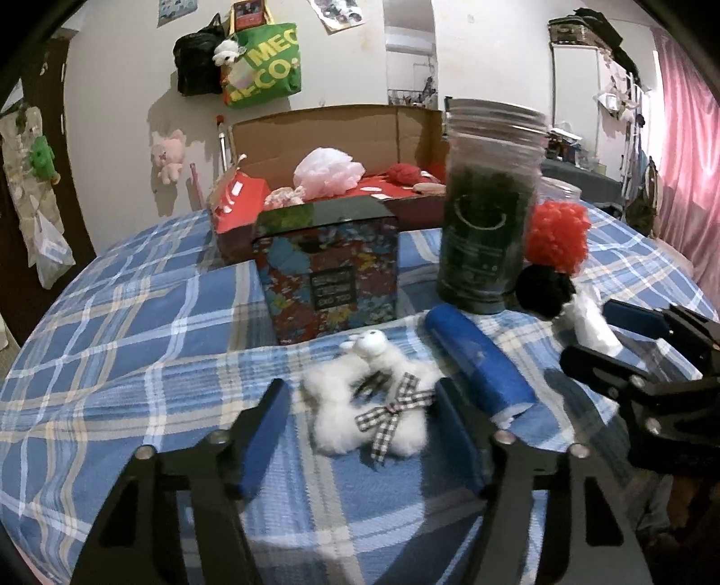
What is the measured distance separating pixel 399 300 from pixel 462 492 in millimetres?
122

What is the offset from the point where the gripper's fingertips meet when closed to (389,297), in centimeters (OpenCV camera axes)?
(1.6, -4.3, 1.8)

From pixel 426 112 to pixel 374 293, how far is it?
0.45 meters

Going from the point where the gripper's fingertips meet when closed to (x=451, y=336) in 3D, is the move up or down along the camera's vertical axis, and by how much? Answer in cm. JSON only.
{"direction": "up", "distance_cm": 2.3}

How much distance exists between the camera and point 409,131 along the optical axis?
41.8cm

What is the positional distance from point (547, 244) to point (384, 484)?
16.7 centimetres

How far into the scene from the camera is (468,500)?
8.1 centimetres

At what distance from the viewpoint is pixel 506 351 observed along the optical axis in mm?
135

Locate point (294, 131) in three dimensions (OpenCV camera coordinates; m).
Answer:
(-0.107, -0.294, 0.368)

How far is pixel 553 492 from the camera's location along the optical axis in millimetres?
55

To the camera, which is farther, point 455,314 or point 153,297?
point 153,297

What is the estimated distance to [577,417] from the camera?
0.10 m

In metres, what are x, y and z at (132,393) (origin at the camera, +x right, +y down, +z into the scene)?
(-0.132, 0.047, 0.114)

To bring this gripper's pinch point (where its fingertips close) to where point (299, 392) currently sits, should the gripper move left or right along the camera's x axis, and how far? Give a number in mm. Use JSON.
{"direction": "left", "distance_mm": 28}

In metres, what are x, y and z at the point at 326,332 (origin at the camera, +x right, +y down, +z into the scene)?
(-0.019, 0.011, 0.150)

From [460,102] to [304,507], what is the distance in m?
0.19

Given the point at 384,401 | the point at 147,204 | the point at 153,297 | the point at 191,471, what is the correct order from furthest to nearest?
1. the point at 147,204
2. the point at 153,297
3. the point at 384,401
4. the point at 191,471

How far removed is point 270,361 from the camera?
0.13 m

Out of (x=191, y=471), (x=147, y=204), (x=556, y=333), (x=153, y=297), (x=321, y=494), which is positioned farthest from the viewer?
(x=147, y=204)

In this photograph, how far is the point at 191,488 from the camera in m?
0.05

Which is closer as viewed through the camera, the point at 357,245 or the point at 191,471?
the point at 191,471

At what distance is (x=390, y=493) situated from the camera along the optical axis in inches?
3.40

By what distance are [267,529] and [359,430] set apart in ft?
0.18

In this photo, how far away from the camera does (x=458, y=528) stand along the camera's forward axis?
2.84 inches

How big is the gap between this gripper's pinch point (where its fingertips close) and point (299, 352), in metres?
0.04

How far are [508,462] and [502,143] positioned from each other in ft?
0.43

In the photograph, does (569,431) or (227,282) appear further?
(227,282)
